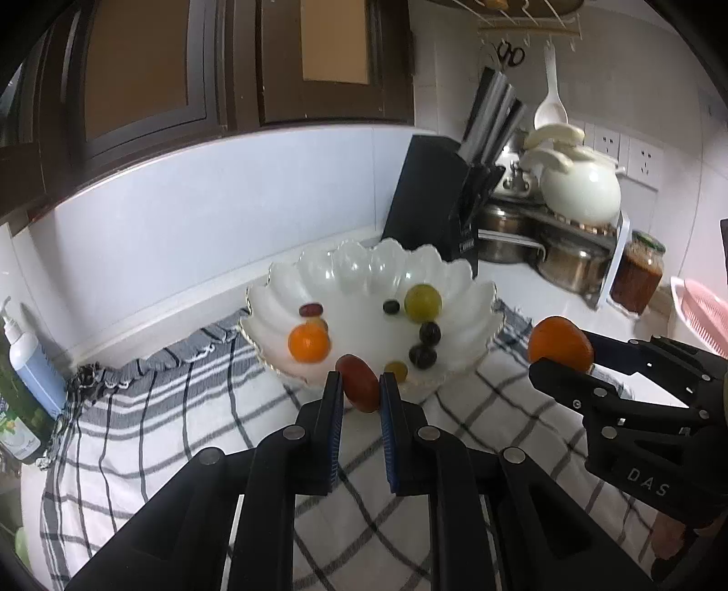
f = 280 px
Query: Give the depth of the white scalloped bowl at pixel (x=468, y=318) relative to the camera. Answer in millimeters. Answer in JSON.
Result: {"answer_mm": 307}
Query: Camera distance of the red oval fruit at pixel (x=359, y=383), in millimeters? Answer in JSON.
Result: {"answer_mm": 114}
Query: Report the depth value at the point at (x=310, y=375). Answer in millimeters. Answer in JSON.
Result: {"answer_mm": 266}
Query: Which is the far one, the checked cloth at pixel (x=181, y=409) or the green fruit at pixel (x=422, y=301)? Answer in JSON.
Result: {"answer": "green fruit"}
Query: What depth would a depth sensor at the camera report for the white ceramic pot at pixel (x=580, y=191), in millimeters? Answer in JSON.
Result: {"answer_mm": 295}
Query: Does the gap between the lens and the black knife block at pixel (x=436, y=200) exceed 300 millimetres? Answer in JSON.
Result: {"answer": true}
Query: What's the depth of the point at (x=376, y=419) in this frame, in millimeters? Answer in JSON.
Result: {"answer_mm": 241}
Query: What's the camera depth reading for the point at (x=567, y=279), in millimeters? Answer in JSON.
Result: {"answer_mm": 398}
